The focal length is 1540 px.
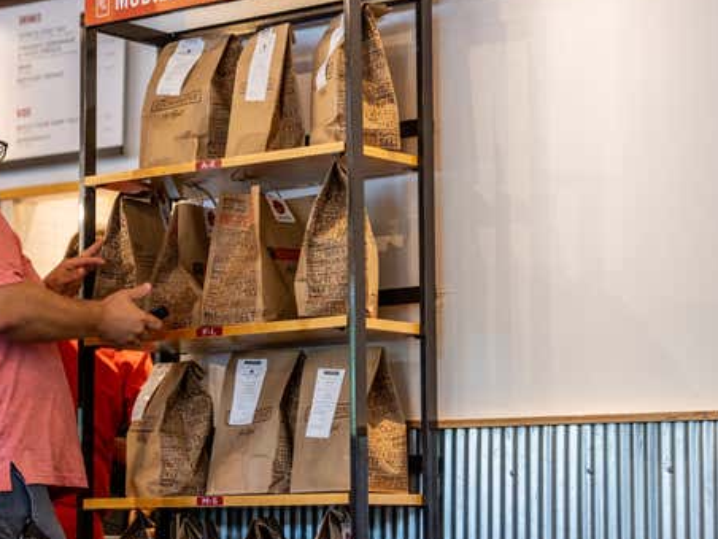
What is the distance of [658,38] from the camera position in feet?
11.1

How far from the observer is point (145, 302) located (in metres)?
3.70

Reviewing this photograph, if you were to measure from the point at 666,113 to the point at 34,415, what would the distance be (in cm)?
149

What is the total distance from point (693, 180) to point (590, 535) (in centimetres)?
80

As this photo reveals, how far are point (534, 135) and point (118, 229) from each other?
105 cm

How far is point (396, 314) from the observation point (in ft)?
12.0

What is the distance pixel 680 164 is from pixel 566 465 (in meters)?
0.70

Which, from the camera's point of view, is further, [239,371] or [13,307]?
[239,371]

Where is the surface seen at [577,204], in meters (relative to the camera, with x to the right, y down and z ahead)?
(0.49, -0.15, 3.45)

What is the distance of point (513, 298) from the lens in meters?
3.51

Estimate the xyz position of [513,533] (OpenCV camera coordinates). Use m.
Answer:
(0.35, 0.59, 3.45)

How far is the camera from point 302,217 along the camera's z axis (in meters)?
3.76

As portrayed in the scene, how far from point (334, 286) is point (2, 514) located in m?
0.87

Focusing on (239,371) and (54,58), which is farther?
(54,58)

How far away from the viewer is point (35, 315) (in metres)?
3.04

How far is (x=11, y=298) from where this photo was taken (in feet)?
9.88

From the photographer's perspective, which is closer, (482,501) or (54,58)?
(482,501)

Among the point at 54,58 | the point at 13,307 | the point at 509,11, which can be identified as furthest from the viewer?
the point at 54,58

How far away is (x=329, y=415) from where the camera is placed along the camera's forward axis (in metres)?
3.50

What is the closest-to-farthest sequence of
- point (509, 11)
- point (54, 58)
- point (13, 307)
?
point (13, 307) < point (509, 11) < point (54, 58)

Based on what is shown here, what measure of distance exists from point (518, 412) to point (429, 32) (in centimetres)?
93

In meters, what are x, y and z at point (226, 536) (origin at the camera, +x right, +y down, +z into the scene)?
(-0.33, 0.67, 3.86)

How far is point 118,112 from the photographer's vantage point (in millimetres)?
6153
